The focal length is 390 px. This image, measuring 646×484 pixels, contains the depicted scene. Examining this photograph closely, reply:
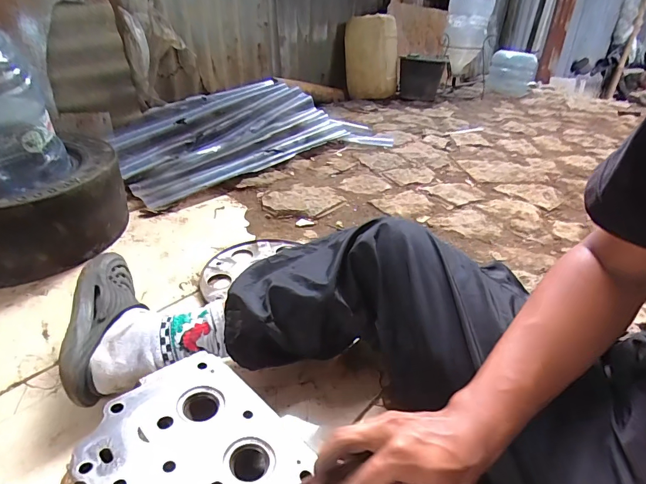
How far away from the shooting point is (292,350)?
57.6 cm

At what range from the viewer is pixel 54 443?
1.670 feet

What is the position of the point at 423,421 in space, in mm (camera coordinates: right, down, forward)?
(94, 168, 362)

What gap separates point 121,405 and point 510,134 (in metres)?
1.83

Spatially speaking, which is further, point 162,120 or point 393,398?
point 162,120

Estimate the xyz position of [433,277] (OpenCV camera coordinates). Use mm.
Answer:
(156, 50, 543)

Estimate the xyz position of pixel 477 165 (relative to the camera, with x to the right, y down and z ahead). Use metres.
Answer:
(0.551, -0.274, 1.381)

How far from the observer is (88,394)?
52.0 cm

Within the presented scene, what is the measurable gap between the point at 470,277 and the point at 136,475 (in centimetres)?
44.0

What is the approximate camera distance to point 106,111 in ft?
3.55

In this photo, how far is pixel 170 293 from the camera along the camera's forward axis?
2.519ft

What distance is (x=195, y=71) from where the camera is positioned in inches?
55.04

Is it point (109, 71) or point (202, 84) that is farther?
point (202, 84)

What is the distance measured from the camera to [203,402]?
16.57 inches

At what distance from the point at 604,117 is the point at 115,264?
2467 millimetres

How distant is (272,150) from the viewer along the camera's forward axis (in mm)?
1308

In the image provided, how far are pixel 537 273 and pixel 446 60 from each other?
5.276 feet

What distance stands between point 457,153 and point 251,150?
78.2 cm

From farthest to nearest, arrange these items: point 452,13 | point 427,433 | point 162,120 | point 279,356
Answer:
point 452,13 > point 162,120 > point 279,356 > point 427,433

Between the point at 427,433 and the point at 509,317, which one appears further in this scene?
the point at 509,317

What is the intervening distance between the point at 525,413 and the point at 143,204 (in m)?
0.97

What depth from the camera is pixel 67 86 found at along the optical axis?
3.369 feet

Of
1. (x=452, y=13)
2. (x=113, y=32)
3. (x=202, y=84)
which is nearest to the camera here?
(x=113, y=32)
